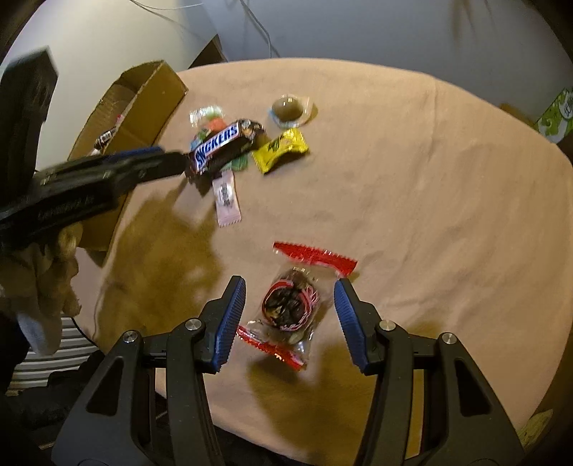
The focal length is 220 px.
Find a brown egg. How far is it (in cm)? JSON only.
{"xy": [287, 107], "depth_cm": 17.7}
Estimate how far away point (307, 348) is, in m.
0.14
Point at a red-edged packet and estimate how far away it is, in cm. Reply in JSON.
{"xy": [295, 303], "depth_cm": 12.7}
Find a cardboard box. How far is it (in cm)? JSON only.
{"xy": [148, 93], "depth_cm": 18.0}
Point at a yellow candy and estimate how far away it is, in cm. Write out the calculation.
Location: (291, 141)
Endpoints: (255, 162), (303, 137)
Size in pixels = sqrt((303 - 255)^2 + (162 - 137)^2) = 54 px
Real size ≈ 4.5 cm
Depth = focal length * real size / size in pixels = 220 * 4.5 / 54 = 18.3 cm
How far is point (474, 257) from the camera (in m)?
0.13
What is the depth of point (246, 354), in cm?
15.6
